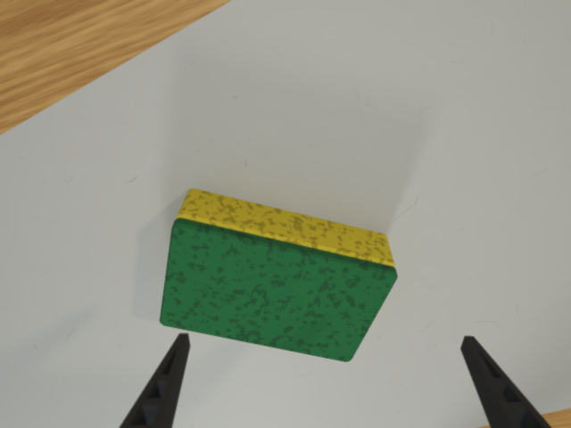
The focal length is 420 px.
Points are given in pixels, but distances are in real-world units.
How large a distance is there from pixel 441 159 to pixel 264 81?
0.085 meters

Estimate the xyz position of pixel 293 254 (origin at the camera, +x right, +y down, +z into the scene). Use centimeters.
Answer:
(0.3, 1.8, 18.0)

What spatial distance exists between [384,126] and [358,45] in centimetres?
3.6

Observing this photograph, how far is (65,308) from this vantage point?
0.821 feet

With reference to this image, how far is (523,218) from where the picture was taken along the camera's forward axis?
0.666 ft

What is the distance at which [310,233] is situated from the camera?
0.632 feet

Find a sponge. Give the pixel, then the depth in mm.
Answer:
[274,276], 188 mm

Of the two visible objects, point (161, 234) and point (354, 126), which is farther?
point (161, 234)

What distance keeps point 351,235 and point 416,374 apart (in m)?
0.133

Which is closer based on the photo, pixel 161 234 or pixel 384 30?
pixel 384 30

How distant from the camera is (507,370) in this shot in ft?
0.879

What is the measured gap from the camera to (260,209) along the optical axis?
198mm

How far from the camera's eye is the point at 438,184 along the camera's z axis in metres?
0.194

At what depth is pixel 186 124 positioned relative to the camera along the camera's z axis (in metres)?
0.182

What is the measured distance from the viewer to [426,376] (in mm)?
274

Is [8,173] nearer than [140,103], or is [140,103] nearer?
[140,103]

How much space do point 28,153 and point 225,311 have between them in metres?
0.117

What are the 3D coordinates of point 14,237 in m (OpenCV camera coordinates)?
(-0.144, 0.013, 0.221)
